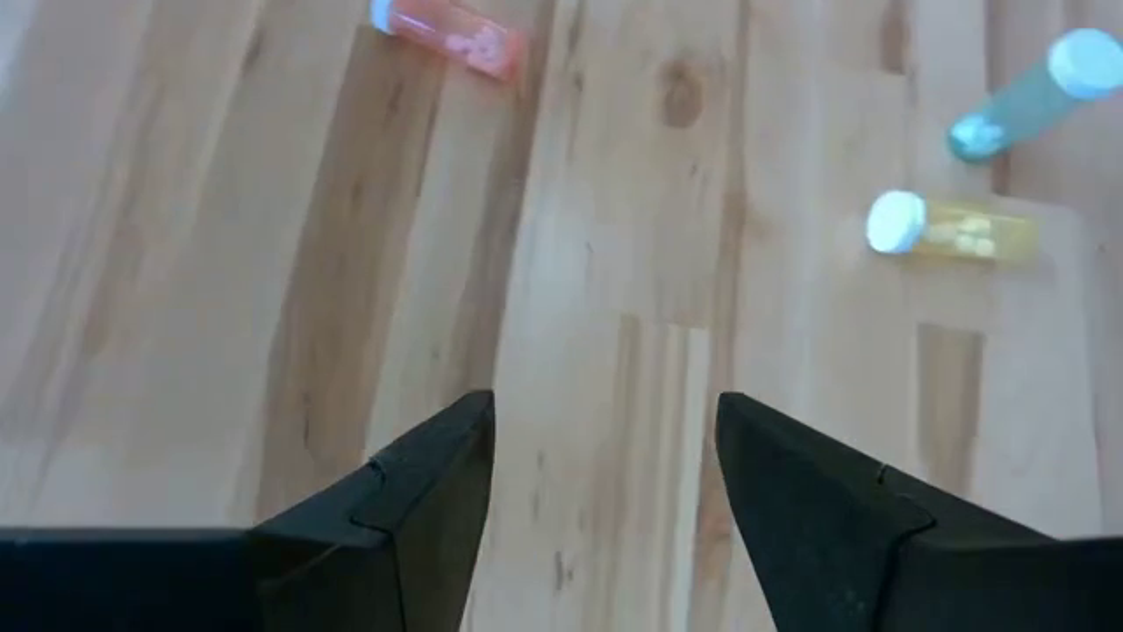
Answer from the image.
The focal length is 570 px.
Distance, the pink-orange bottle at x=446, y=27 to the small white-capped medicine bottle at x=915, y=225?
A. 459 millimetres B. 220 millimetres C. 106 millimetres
B. 220 millimetres
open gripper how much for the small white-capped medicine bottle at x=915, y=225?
24 millimetres
